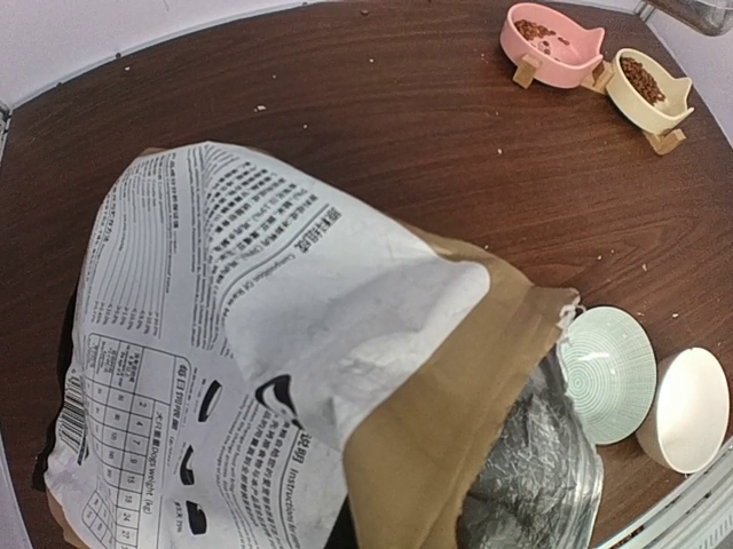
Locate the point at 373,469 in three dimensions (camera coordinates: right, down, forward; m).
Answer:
(-0.001, 0.039, 0.075)

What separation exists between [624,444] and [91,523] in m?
0.428

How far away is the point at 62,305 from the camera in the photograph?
285mm

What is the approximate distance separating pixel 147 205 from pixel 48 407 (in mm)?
275

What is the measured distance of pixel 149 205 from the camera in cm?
15.1

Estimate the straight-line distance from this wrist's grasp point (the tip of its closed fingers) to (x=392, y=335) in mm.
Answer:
41

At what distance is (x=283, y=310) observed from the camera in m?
0.113

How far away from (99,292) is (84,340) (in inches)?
1.01

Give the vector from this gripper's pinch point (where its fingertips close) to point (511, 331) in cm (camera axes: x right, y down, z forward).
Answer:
(3.5, -4.1, 0.7)

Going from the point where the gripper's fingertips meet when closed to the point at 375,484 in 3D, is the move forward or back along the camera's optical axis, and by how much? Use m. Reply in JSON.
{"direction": "back", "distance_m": 0.021}

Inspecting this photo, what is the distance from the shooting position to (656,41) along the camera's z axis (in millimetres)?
501

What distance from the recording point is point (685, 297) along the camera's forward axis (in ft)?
1.156

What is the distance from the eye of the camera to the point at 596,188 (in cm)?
37.4

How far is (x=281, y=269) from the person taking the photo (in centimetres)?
11.9

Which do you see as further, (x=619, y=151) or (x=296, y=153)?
(x=619, y=151)

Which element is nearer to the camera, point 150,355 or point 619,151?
point 150,355

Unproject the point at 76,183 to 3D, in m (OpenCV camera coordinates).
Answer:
(-0.323, -0.111, 0.318)

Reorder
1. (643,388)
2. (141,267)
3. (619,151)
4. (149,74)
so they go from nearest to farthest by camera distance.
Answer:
1. (141,267)
2. (643,388)
3. (149,74)
4. (619,151)

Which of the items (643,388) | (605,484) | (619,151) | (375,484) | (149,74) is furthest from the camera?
(619,151)

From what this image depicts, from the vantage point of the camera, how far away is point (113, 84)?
356 mm

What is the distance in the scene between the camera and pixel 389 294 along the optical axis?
0.362 feet

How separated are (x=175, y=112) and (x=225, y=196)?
0.312m

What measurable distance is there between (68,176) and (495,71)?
1.679 ft

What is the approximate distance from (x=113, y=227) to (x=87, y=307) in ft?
0.139

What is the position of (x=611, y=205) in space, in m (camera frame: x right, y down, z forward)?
(0.262, -0.091, 0.371)

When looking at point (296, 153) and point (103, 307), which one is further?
point (296, 153)

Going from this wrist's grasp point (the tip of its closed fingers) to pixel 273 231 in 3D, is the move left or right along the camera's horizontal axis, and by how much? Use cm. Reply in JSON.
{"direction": "left", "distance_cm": 3.6}
